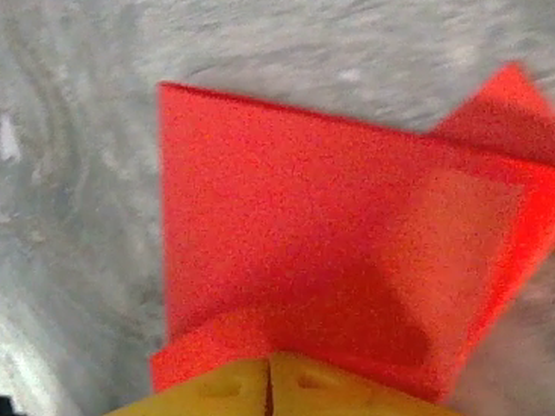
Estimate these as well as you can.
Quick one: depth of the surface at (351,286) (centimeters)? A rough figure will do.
8
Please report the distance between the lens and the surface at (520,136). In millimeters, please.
72
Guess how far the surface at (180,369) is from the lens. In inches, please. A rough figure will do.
5
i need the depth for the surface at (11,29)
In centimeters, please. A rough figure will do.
19
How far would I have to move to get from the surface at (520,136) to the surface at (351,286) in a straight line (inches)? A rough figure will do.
1
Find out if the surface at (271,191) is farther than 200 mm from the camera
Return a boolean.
false
